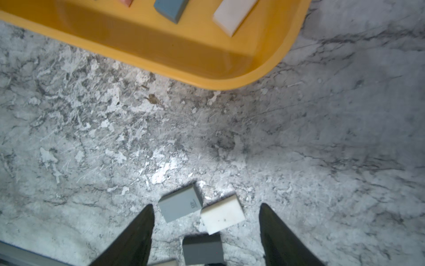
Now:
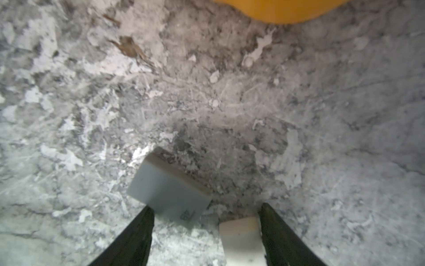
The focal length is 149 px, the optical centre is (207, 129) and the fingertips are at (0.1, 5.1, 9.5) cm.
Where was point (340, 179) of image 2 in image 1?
[268, 163]
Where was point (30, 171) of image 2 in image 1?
[98, 164]
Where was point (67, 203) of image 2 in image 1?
[116, 183]
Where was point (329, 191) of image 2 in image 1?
[263, 170]
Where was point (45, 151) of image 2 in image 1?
[107, 152]
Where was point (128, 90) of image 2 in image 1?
[152, 119]
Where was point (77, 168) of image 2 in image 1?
[123, 161]
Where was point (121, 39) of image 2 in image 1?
[149, 95]
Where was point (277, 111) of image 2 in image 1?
[227, 126]
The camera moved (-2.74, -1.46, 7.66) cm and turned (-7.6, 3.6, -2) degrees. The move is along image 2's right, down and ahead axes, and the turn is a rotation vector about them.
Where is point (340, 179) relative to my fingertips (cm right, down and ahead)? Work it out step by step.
In image 1: (268, 163)
Lens distortion: small
Corrected for the turn = (268, 163) rotated by (7.6, -3.6, 2) degrees = (255, 144)
Shift in x = 255 - 340 = -85 px
Pixels from centre = 255 - 207 = 48 px
Depth = (focal length * move right - pixels from centre * move ahead) / shift = (149 * (-2.74) - 48 * 7.66) / (-85) = (-408.26 - 367.68) / (-85) = -775.94 / (-85) = 9.1 cm
Right of the camera: about 8.2 cm
Down from the camera: about 2.9 cm
From the fingertips = (right, down, depth) - fingertips = (8.2, 2.9, 9.1) - (0.1, 5.1, 9.5) = (8.1, -2.2, -0.4) cm
Is that point where the fingertips would close? no
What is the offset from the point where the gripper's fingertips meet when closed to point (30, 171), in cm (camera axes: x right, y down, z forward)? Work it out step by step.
In image 1: (98, 164)
Lens distortion: small
Corrected for the turn = (98, 164) rotated by (7.6, -3.6, 2) degrees = (85, 141)
Shift in x = 85 - 30 = 55 px
Pixels from centre = 85 - 207 = -122 px
Depth = (focal length * move right - pixels from centre * move ahead) / shift = (149 * (-2.74) - (-122) * 7.66) / 55 = (-408.26 - (-934.52)) / 55 = 526.26 / 55 = 9.6 cm
Right of the camera: about -11.4 cm
Down from the camera: about 2.5 cm
From the fingertips = (right, down, depth) - fingertips = (-11.4, 2.5, 9.6) - (0.1, 5.1, 9.5) = (-11.5, -2.6, 0.1) cm
Is that point where the fingertips would close? no
